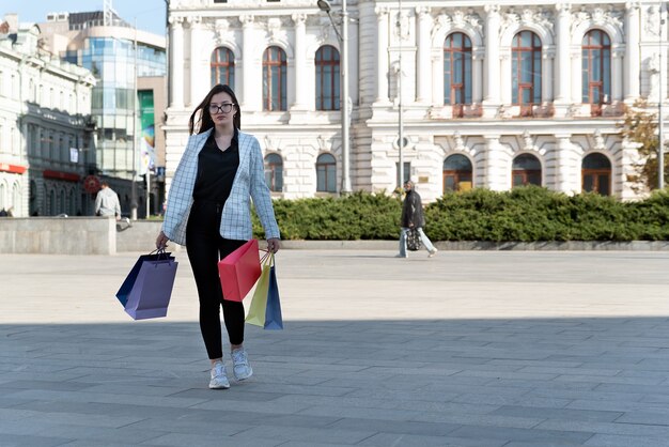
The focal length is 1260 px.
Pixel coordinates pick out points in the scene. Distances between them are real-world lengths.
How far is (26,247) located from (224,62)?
3406 centimetres

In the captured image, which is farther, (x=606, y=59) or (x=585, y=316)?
(x=606, y=59)

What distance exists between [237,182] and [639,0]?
56.6 m

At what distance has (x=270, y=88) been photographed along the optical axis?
65125mm

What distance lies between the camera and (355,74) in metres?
64.7

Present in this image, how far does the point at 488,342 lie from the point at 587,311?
3330 millimetres

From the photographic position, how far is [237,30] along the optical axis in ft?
213

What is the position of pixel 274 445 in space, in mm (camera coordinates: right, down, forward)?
(-289, 1061, 6047)

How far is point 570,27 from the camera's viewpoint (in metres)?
62.2

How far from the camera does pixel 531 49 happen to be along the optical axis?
2488 inches

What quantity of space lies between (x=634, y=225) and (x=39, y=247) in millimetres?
17490

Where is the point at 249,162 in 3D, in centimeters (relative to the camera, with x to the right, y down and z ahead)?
(-55, -40, 813)

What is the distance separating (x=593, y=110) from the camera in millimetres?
61625

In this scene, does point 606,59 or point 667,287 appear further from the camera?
point 606,59

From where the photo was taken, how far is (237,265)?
304 inches

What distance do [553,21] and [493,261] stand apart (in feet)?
120

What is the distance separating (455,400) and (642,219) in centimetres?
3214

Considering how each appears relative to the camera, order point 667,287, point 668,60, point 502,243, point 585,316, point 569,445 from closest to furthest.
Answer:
point 569,445 → point 585,316 → point 667,287 → point 502,243 → point 668,60

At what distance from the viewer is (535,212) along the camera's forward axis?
127 feet

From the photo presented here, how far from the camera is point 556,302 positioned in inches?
584

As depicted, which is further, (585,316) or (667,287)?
(667,287)

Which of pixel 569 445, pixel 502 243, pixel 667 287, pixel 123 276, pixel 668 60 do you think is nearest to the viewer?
pixel 569 445

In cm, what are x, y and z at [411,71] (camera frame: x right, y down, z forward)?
(384, -755, 6272)
